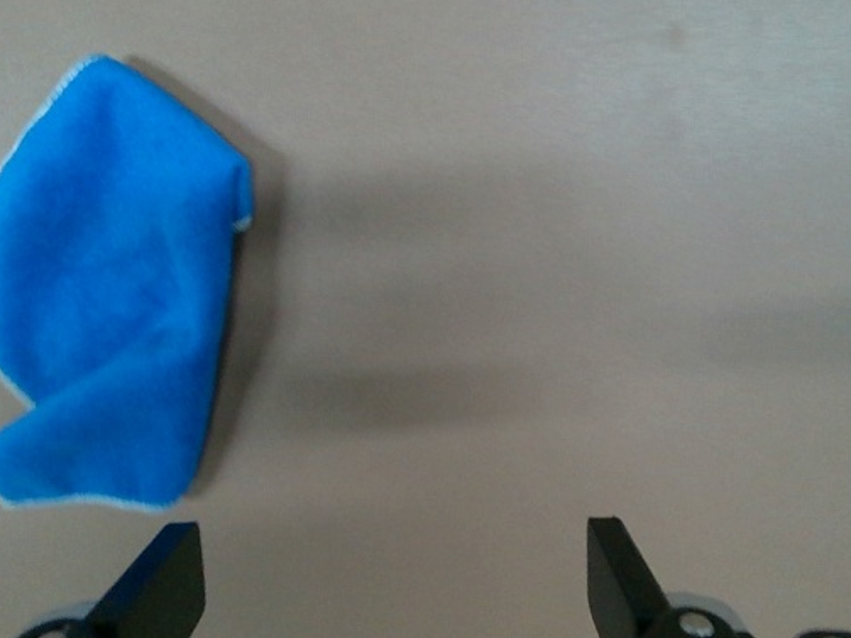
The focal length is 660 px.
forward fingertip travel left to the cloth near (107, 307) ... 18.2 cm
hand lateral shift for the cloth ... 16.1 cm to the left
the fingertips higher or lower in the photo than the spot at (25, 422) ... lower
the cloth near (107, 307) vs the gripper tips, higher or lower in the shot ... higher
